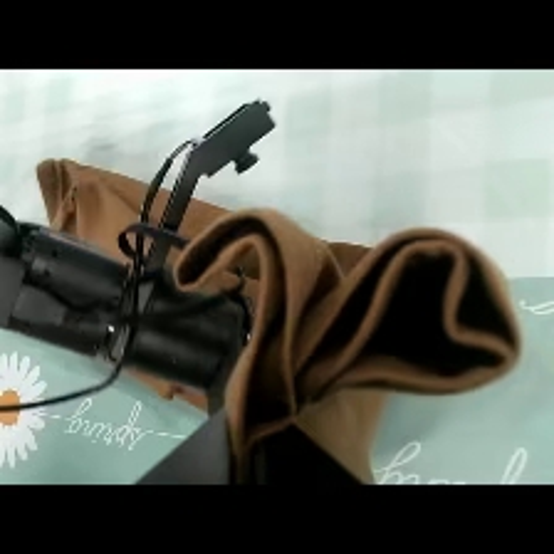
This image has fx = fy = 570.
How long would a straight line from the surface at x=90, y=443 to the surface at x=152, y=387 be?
~9.2 cm
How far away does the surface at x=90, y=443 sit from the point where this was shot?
~53.1 cm
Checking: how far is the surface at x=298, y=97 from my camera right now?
~46.3 cm
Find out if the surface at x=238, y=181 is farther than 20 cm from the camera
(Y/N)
Y
